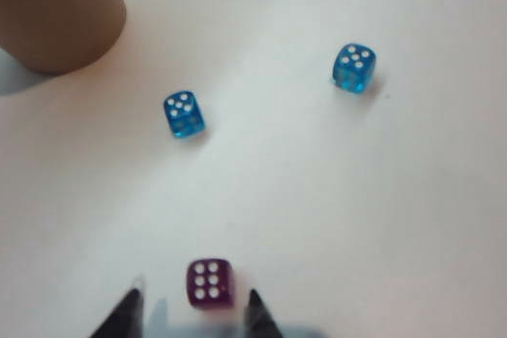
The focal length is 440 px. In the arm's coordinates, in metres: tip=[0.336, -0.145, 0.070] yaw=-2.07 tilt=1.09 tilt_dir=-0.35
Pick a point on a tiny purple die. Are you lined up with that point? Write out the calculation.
Tiny purple die: at (209, 284)
Going straight down, the gripper lands at: (237, 332)
Error right in the image ≈ -0.004 m
Error up in the image ≈ 0.010 m
Image right, in the arm's axes = (cos(yaw), sin(yaw)) = (cos(-2.07), sin(-2.07)) = (-0.479, -0.878)
Image up, in the arm's axes = (-sin(yaw), cos(yaw)) = (0.878, -0.479)
Move = error right × image right + error up × image up = -0.004 × (-0.479, -0.878) + 0.010 × (0.878, -0.479) = (0.011, -0.001) m
Goal = tip + move = (0.336, -0.145) + (0.011, -0.001) = (0.347, -0.146) m
Length of the move = √(0.011² + (-0.001)²) = 0.011 m
Lined up (within 0.02 m)? 0.011 < 0.02, so yes
